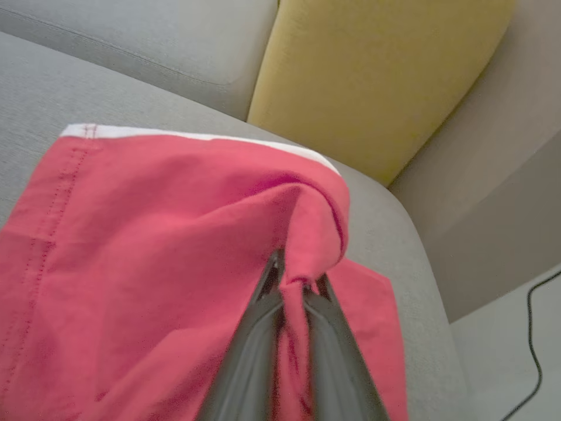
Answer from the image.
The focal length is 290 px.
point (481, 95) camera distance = 405 mm
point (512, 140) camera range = 343 mm
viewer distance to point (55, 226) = 139 mm
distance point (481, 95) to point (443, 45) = 89 mm
